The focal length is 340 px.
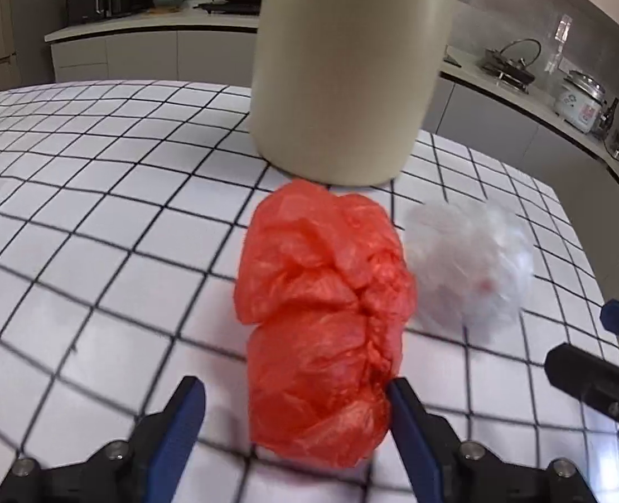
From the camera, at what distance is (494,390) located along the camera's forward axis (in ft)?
0.441

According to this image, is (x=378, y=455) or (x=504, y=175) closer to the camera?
(x=378, y=455)

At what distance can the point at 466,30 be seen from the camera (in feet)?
4.643

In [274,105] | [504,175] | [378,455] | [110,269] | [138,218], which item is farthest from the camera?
[504,175]

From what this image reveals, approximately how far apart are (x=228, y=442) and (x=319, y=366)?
0.046 meters

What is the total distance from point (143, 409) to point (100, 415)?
18 millimetres

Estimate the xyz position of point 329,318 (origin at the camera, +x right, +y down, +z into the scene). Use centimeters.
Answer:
(0.6, 2.0, 10.2)

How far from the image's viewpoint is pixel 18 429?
8.2 cm

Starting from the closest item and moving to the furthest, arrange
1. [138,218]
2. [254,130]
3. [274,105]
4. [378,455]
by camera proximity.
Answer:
1. [378,455]
2. [138,218]
3. [274,105]
4. [254,130]

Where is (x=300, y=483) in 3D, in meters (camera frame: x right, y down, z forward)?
(-0.002, 0.078, 0.096)

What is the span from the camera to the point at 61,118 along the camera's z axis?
0.261m

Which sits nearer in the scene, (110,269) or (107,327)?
(107,327)

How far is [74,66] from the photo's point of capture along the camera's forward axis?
52.65 inches

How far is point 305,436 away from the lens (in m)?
0.089

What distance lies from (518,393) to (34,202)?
0.307m

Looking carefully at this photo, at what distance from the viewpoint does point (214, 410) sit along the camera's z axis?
0.110 metres

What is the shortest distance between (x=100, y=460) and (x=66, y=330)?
0.087m

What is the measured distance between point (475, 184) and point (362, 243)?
8.17 inches

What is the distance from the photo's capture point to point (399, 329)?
111 millimetres

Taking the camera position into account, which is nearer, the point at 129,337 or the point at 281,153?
the point at 129,337

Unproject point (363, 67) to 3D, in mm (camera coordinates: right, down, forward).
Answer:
(33, -112, 183)

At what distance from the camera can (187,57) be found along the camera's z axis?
130.1 centimetres

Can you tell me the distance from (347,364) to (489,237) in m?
0.098
